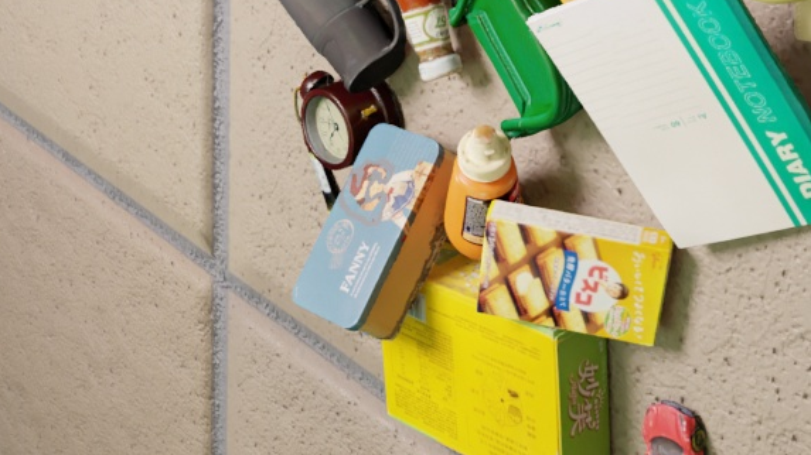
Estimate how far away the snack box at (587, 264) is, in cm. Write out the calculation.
Opposite edges: (481, 255), (665, 290)
Real size ≈ 14.1 cm
Size in pixels = √((665 - 481)² + (290 - 255)²) = 187 px
Focal length ≈ 1300 px
Distance from the camera = focal length × real size / size in pixels = 1300 × 14.1 / 187 = 98.0 cm
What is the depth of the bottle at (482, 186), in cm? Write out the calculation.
Opposite edges: (497, 129), (470, 259)
Real size ≈ 10.4 cm
Size in pixels = √((497 - 470)² + (259 - 129)²) = 133 px
Distance from the camera = focal length × real size / size in pixels = 1300 × 10.4 / 133 = 101.7 cm
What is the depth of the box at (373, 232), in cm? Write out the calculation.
Opposite edges: (431, 137), (340, 327)
Real size ≈ 17.5 cm
Size in pixels = √((431 - 340)² + (327 - 137)²) = 211 px
Distance from the camera = focal length × real size / size in pixels = 1300 × 17.5 / 211 = 107.8 cm
